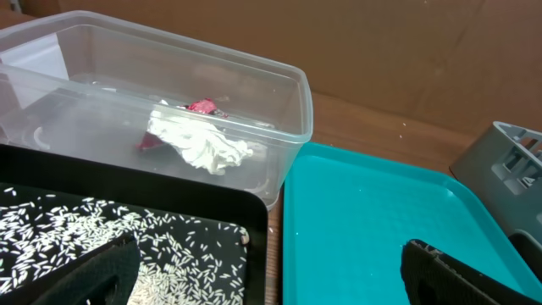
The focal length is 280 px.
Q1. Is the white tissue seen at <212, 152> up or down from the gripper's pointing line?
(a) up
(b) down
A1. b

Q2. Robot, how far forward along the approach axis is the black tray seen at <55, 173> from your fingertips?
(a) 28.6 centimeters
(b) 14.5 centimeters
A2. b

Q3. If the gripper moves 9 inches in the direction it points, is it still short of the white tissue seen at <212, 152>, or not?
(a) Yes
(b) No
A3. b

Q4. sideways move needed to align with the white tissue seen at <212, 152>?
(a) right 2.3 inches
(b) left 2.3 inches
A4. b

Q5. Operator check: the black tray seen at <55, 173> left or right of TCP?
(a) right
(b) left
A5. b

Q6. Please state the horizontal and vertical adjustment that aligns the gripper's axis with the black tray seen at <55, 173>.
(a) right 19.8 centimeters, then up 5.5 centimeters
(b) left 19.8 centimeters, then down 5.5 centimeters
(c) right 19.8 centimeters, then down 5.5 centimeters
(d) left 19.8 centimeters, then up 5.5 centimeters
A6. b

